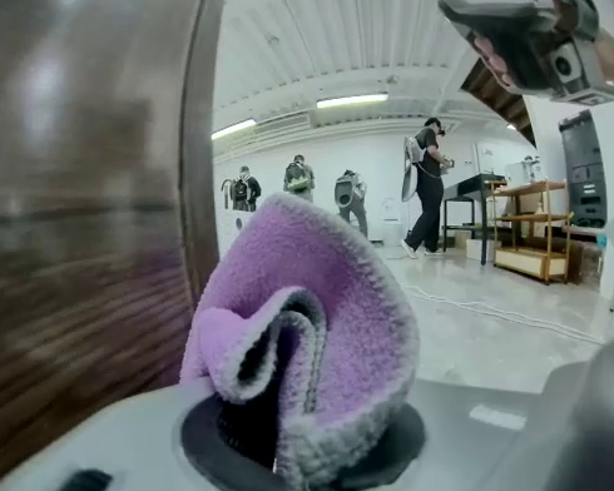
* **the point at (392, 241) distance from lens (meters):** 3.85
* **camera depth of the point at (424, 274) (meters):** 1.29
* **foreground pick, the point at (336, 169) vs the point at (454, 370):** point at (454, 370)
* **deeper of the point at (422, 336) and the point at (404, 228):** point at (404, 228)
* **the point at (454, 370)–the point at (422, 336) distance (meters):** 0.19
